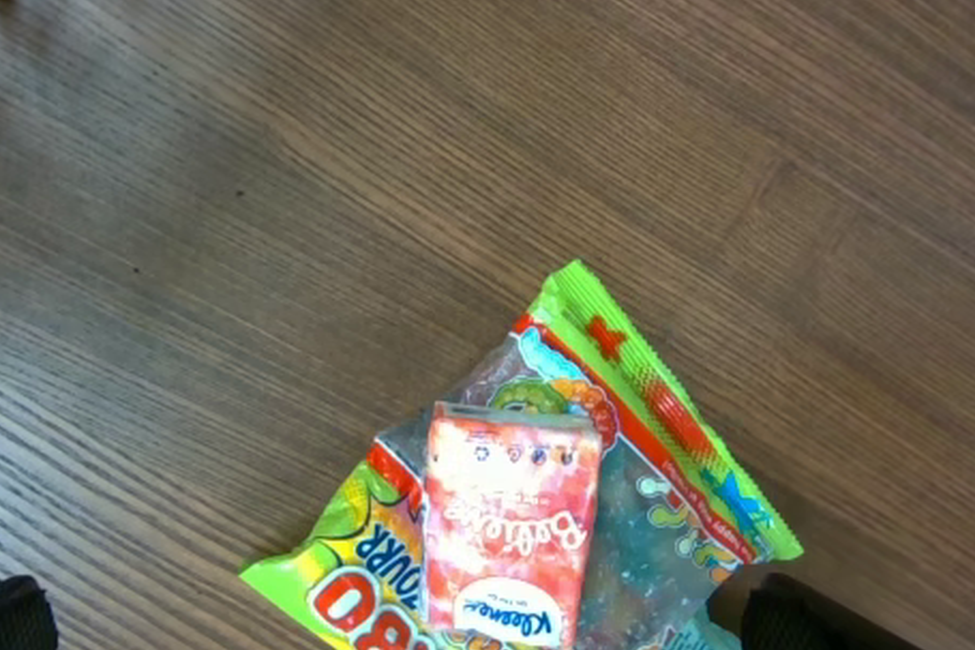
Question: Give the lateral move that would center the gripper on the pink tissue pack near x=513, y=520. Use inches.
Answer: right by 1.3

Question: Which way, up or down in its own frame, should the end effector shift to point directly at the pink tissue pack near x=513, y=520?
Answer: down

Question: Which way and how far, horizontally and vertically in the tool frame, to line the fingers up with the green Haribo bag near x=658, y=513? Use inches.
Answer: right by 3.4 / down by 3.0

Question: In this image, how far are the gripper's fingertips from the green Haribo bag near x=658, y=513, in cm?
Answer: 16.7

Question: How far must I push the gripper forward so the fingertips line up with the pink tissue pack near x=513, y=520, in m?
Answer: 0.098

